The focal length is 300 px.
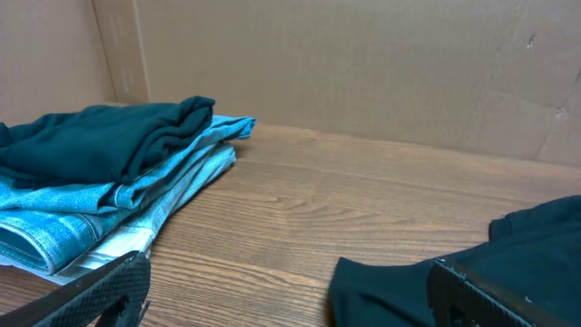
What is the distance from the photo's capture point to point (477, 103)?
1.796 ft

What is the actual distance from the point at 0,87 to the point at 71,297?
23.52 inches

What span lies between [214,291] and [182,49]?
495 millimetres

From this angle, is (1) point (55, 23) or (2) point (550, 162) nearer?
(1) point (55, 23)

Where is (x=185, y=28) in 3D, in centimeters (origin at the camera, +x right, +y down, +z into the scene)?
(-20.7, -26.4, 57.0)

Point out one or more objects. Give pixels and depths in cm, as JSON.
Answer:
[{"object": "cardboard wall", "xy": [363, 63], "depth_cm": 54.7}]

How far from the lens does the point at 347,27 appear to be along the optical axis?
0.522 m

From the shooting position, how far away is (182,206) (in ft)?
1.234

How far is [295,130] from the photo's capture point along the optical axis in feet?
2.024

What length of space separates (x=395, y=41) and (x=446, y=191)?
10.77 inches

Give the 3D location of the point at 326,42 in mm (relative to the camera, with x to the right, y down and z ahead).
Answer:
(63, -224, 540)

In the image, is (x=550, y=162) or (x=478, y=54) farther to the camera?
(x=550, y=162)

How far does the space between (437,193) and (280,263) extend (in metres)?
0.279

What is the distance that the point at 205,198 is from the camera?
15.55 inches

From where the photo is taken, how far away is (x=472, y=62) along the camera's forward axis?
0.515 meters

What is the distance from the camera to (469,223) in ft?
1.282

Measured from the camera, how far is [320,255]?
32.4cm

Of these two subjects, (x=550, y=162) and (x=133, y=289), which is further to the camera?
(x=550, y=162)
